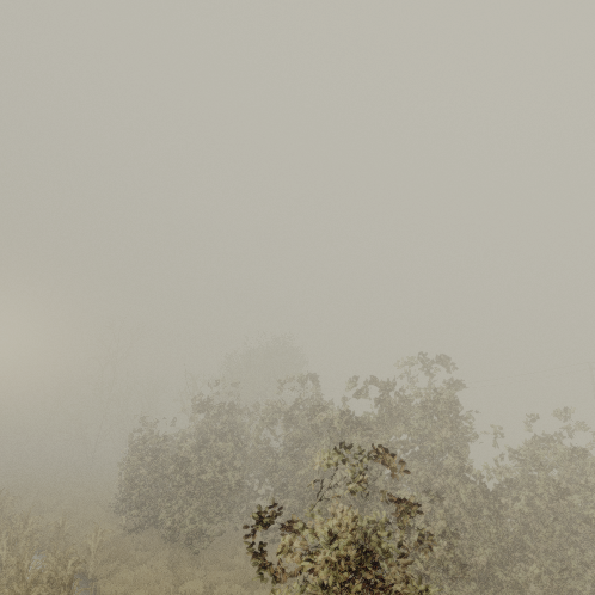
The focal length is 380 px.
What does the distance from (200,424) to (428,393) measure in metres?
12.0

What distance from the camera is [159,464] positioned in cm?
1663

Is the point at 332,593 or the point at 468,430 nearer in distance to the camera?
the point at 332,593

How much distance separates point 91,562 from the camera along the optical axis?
484 inches

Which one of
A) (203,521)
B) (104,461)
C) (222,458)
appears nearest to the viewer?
(203,521)

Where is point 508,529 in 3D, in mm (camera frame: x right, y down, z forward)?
(6137, 6886, 10907)

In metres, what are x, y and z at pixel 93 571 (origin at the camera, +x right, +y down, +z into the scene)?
(-6.66, 9.12, 12.20)

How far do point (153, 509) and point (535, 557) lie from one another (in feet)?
45.9

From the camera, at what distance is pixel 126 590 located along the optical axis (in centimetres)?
1049

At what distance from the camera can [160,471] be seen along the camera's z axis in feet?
54.9

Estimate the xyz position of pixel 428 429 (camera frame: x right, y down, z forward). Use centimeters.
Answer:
(431, 449, 1245)

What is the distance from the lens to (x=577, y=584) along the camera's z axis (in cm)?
955

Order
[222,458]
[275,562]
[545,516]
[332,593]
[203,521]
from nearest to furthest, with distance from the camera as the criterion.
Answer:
[332,593] < [545,516] < [275,562] < [203,521] < [222,458]

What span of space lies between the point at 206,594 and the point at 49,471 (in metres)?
31.3

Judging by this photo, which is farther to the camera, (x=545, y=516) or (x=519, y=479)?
(x=519, y=479)

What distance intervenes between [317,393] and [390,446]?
5.43 m

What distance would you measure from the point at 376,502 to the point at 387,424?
2460 millimetres

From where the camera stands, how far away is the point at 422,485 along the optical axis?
11921mm

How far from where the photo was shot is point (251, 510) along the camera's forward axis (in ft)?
54.1

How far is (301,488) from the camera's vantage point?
47.7 feet

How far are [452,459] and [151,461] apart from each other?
12.4m

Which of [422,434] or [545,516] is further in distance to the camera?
[422,434]

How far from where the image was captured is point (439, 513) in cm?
855
